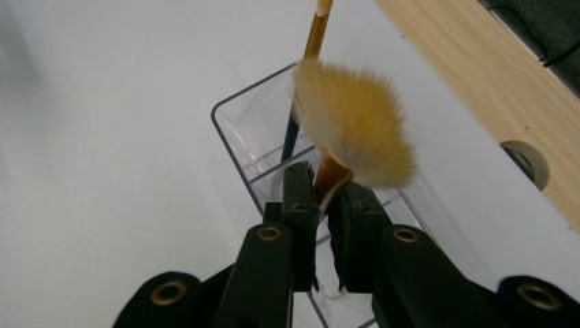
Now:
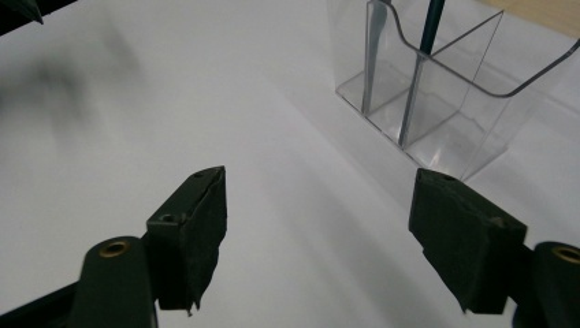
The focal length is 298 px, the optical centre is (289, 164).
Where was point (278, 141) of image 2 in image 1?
[185, 217]
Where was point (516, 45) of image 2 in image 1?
[442, 140]
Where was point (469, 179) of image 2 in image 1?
[347, 296]
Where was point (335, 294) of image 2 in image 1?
out of view
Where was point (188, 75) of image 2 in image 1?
[100, 101]
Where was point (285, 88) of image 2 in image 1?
[202, 146]
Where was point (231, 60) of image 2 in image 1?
[150, 90]
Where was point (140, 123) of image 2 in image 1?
[45, 159]
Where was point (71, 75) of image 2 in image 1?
out of view
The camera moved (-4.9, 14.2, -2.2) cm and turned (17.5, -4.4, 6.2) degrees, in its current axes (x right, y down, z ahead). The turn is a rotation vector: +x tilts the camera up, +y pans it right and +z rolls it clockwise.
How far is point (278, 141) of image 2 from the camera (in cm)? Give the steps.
Match in image 1: (185, 217)
Lens distortion: small
Without the rotation = (185, 217) rotated by (-17.5, 4.4, -6.2) degrees = (212, 328)
Disparity in y = 328 - 141 = 187 px
Pixels from centre = 328 - 164 = 164 px
Depth = (focal length * move down - pixels from centre * move ahead) / disparity = (298 * 14.2 - 164 * (-2.2)) / 187 = (4231.6 - (-360.8)) / 187 = 4592.4 / 187 = 24.6 cm
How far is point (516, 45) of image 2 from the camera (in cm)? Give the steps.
Match in image 1: (442, 140)
Lens distortion: small
Without the rotation = (442, 140) rotated by (-17.5, 4.4, -6.2) degrees = (476, 214)
Disparity in y = 214 - 45 = 169 px
Pixels from centre = 214 - 164 = 50 px
Depth = (focal length * move down - pixels from centre * move ahead) / disparity = (298 * 14.2 - 50 * (-2.2)) / 169 = (4231.6 - (-110)) / 169 = 4341.6 / 169 = 25.7 cm
